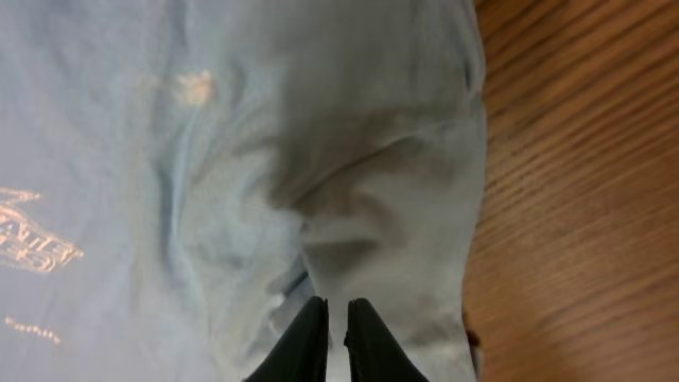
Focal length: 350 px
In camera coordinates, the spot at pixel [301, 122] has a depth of 126 mm.
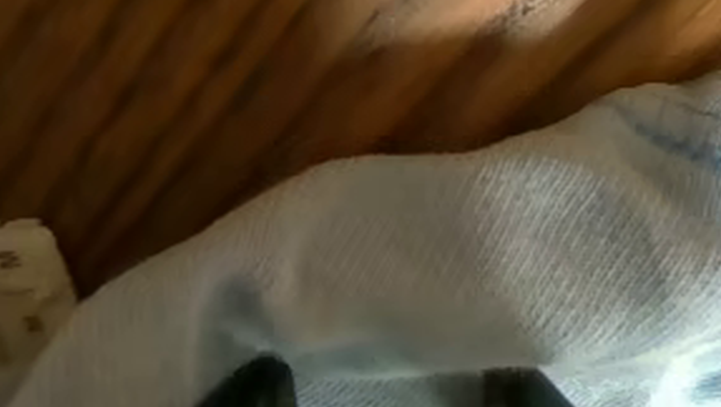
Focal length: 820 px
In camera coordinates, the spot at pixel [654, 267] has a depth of 82 mm.
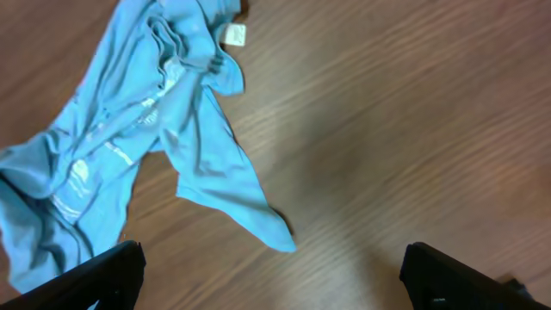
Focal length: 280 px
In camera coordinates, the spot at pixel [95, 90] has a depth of 363 mm.
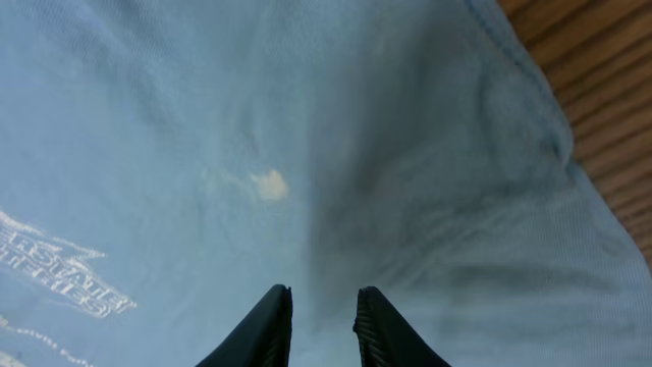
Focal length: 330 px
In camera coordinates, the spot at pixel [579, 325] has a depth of 125 mm.
